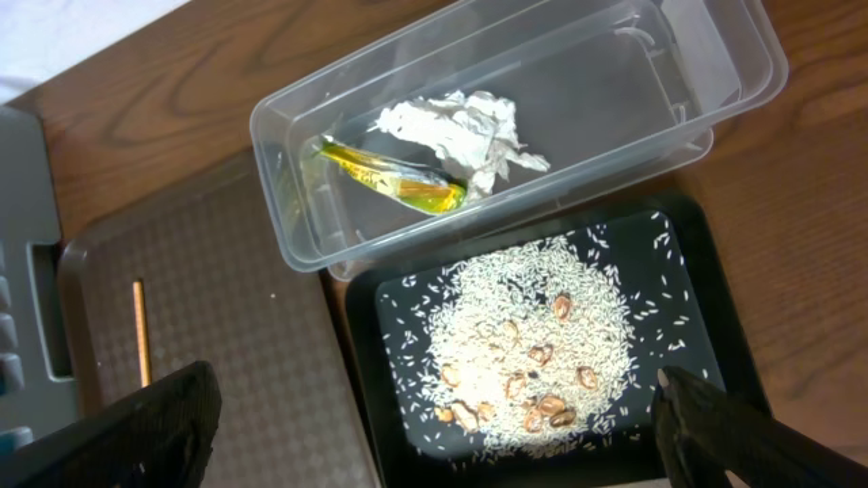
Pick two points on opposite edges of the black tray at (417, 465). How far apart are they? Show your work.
Real size ~ 29.4 cm
Edges: (364, 411), (735, 314)
Size in the image = sqrt((735 - 364)**2 + (411 - 314)**2) = 383 px
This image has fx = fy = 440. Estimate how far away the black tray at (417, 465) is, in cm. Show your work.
Distance = focal length * real size / size in the image = 440 * 29.4 / 383 = 33.8 cm
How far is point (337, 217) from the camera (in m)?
0.403
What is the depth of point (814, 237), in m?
0.309
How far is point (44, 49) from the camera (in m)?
0.475
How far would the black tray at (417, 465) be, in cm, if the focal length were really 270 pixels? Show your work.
Distance = focal length * real size / size in the image = 270 * 29.4 / 383 = 20.7 cm
